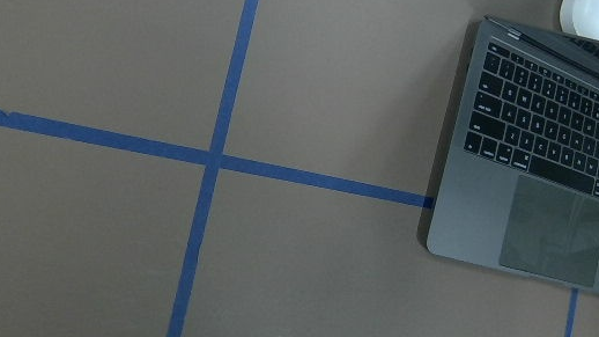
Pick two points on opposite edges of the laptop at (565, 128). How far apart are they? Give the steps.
True span ≈ 22.6 cm
Endpoints: (531, 275), (586, 39)
Apparent span = √((586 − 531)² + (275 − 39)²) = 242 px
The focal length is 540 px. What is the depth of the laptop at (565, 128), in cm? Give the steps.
Distance = focal length × true span / apparent span = 540 × 22.6 / 242 = 50.4 cm
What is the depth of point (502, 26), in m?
0.49
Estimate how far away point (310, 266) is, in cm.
41.2
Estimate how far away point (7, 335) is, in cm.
32.4
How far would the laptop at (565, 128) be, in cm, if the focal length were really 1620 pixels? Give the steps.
Distance = focal length × true span / apparent span = 1620 × 22.6 / 242 = 151.3 cm
